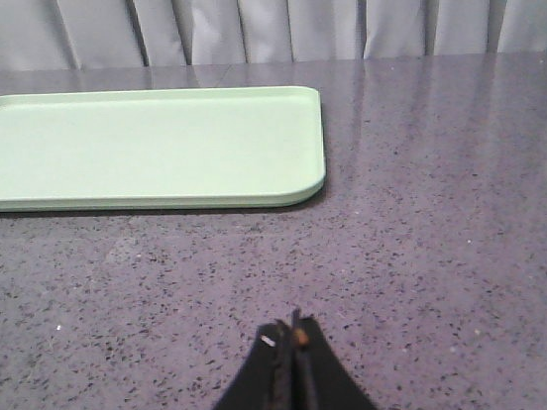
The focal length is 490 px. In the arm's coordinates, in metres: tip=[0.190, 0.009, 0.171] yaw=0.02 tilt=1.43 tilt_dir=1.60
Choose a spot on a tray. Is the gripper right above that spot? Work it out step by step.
Tray: at (240, 146)
Spot straight below the gripper: below the picture
Offset right in the picture: about -0.043 m
Offset up in the picture: about 0.312 m
Picture right, in the arm's axes = (cos(yaw), sin(yaw)) = (cos(0.02), sin(0.02)) = (1.000, 0.020)
Picture up, in the arm's axes = (-sin(yaw), cos(yaw)) = (-0.020, 1.000)
Move = offset right * picture right + offset up * picture up = -0.043 * (1.000, 0.020) + 0.312 * (-0.020, 1.000) = (-0.049, 0.311) m
Goal = tip + move = (0.190, 0.009) + (-0.049, 0.311) = (0.141, 0.320) m
Distance to move = sqrt((-0.049)^2 + 0.311^2) = 0.315 m
Lined up (within 0.02 m)? 0.315 >= 0.02, so no
